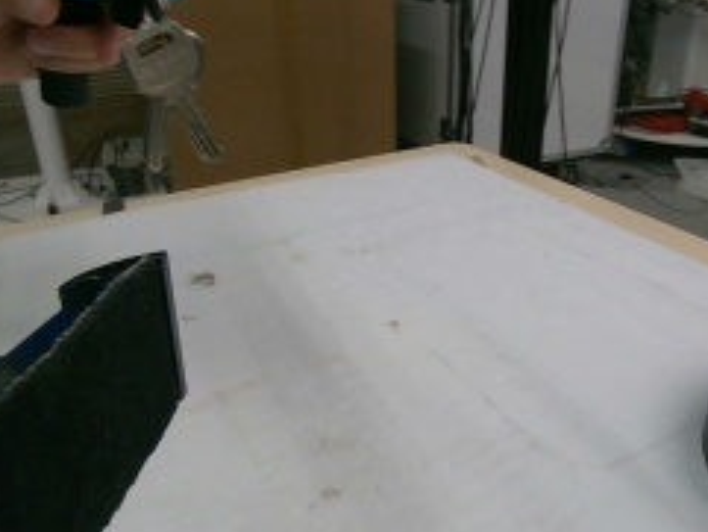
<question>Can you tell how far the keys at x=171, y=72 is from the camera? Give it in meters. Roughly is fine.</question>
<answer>About 0.2 metres from the camera.</answer>
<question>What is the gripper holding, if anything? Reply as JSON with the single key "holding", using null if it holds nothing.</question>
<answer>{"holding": null}</answer>
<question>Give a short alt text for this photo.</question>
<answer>Hand dangling keys near a white table</answer>
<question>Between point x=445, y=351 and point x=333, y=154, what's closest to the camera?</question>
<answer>Point x=445, y=351 is nearer.</answer>
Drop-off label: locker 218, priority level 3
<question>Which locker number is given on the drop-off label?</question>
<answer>The label gives locker 218.</answer>
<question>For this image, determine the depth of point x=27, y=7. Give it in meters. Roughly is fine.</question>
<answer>It's 0.3 metres away.</answer>
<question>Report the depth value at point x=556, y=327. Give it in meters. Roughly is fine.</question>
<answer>0.4 metres.</answer>
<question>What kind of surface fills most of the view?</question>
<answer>A scuffed white tabletop</answer>
